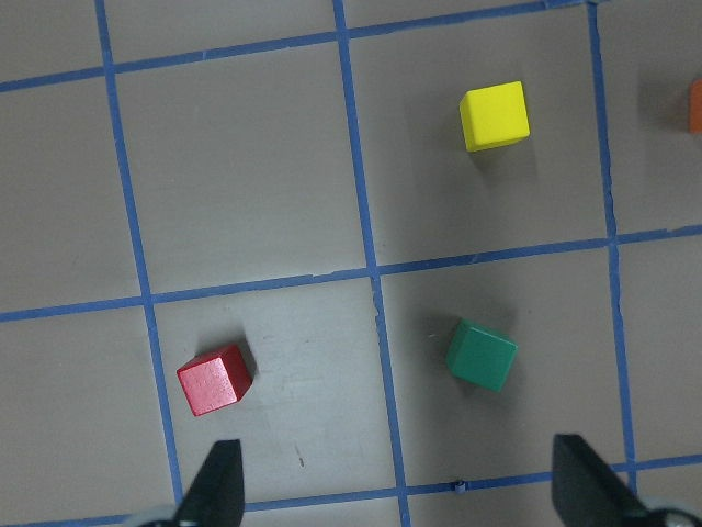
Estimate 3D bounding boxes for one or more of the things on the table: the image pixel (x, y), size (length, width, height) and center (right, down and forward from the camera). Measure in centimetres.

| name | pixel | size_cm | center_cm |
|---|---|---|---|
| red cube | [219, 378] | [5.5, 5.3, 4.9] | [-13.3, 11.1, 51.1] |

